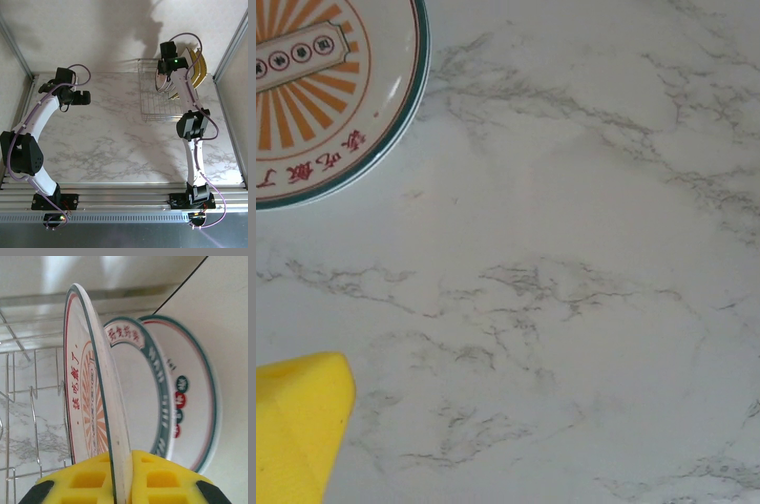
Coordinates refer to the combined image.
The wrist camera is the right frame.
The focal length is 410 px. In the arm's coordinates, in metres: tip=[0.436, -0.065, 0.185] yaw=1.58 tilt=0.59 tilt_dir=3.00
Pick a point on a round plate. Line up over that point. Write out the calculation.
Round plate: at (305, 94)
Going straight down, the gripper lands at: (534, 315)
Gap right in the image ≈ -0.142 m
Gap up in the image ≈ 0.132 m
Image right, in the arm's axes = (cos(yaw), sin(yaw)) = (cos(1.58), sin(1.58)) = (-0.009, 1.000)
Image up, in the arm's axes = (-sin(yaw), cos(yaw)) = (-1.000, -0.009)
Move = gap right * image right + gap up * image up = -0.142 * (-0.009, 1.000) + 0.132 * (-1.000, -0.009) = (-0.131, -0.143) m
Goal = tip + move = (0.436, -0.065) + (-0.131, -0.143) = (0.305, -0.208) m
Length of the move = sqrt((-0.131)^2 + (-0.143)^2) = 0.194 m
Lined up already (within 0.02 m)? 0.194 >= 0.02, so no
